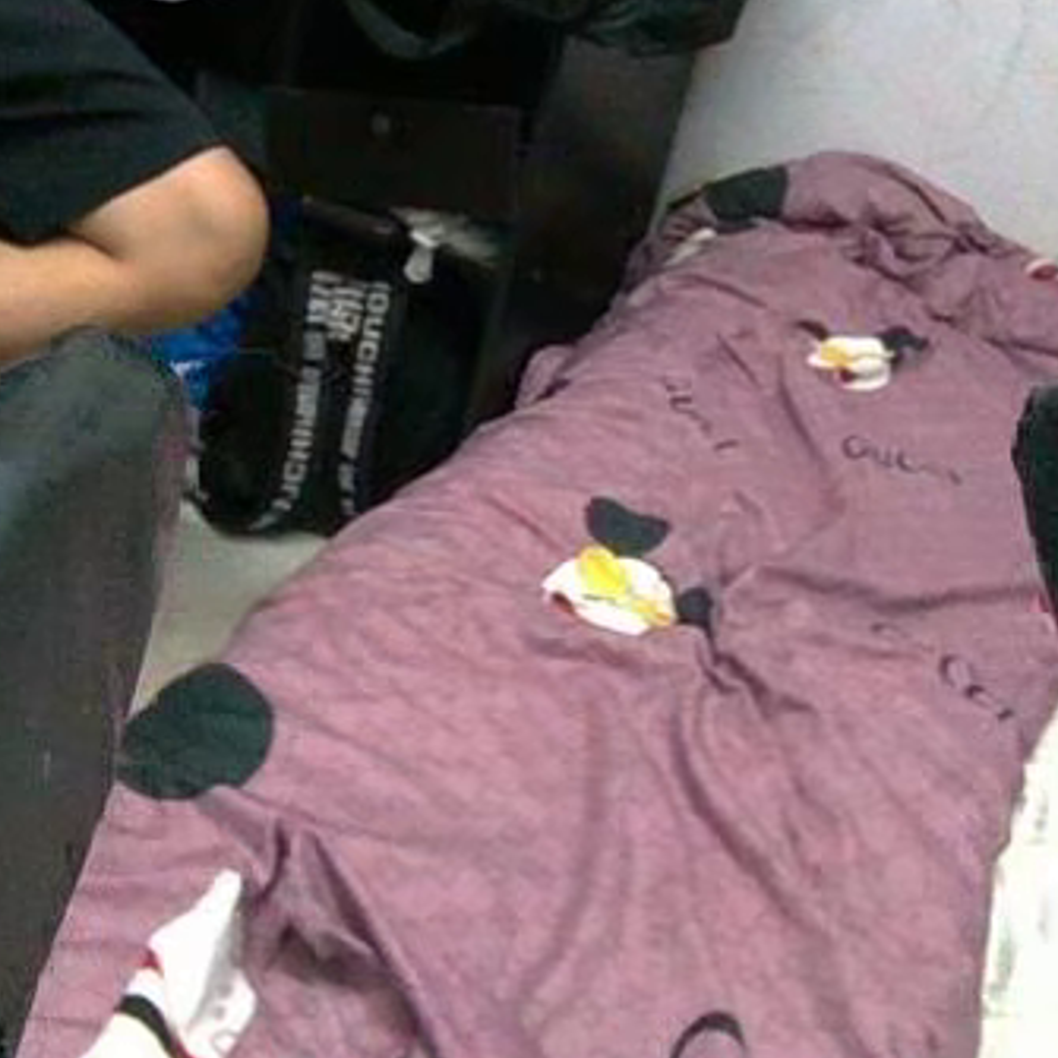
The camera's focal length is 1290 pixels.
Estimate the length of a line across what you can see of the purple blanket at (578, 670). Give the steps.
True size ~ 41.3 cm
Edges: (274, 598), (1017, 774)
Apparent size = sqrt((1017 - 274)**2 + (774 - 598)**2) = 764 px
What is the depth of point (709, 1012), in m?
0.499
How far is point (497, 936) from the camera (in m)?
0.526
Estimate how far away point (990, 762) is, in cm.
68.6
